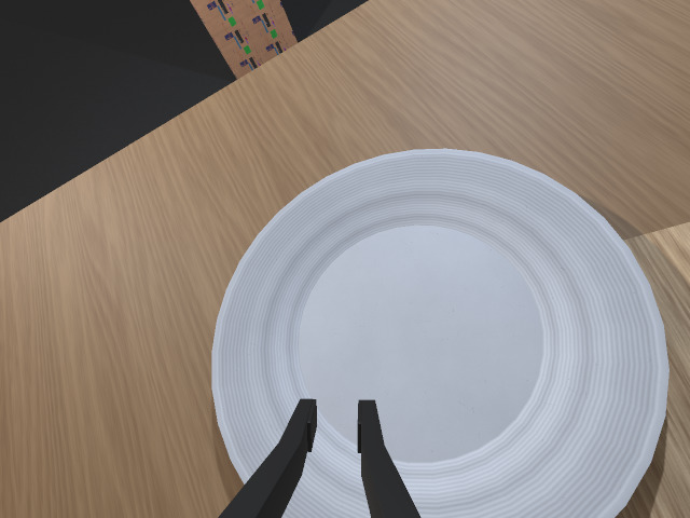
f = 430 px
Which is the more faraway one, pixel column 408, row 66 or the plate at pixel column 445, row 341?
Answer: pixel column 408, row 66
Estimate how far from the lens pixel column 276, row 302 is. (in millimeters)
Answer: 298 millimeters
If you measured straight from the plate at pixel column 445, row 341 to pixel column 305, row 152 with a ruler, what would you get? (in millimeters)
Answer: 202 millimeters
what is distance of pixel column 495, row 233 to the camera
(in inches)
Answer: 11.1 inches
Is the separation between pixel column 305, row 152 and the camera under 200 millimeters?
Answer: no
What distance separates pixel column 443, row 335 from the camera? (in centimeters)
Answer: 26.3 centimeters
